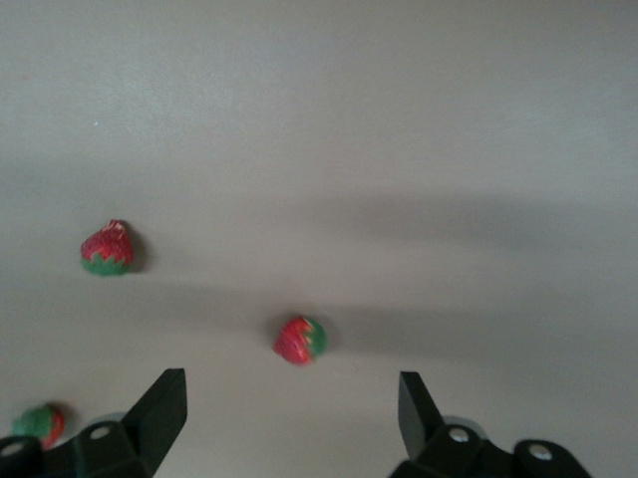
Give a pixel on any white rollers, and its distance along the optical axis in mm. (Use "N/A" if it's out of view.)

N/A

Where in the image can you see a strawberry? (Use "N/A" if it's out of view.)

<300, 340>

